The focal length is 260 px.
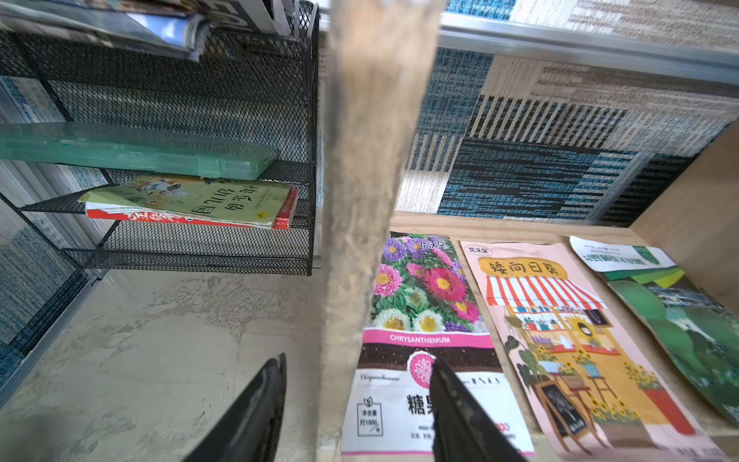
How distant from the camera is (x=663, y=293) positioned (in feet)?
0.808

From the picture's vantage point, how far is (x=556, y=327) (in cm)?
20.7

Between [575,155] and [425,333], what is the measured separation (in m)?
0.445

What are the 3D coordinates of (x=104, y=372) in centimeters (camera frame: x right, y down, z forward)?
(-33.7, 18.5, 34.4)

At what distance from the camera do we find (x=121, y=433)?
0.301 metres

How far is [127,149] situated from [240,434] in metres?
0.267

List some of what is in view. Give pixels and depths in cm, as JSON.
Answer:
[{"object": "chrysanthemum bag", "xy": [423, 320], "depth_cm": 20.0}]

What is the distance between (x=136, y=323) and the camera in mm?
396

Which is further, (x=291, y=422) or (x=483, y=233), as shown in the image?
(x=291, y=422)

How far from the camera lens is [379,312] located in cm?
19.9

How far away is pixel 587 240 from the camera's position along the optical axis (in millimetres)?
297

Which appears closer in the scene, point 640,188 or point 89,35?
point 89,35

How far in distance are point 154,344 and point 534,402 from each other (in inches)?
18.28

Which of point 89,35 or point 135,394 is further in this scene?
point 135,394

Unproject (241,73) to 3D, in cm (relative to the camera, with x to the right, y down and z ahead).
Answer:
(-14.9, -18.1, 33.1)

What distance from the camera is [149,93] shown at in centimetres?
34.1

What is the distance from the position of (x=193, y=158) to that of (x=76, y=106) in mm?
261

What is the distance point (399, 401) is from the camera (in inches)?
6.22
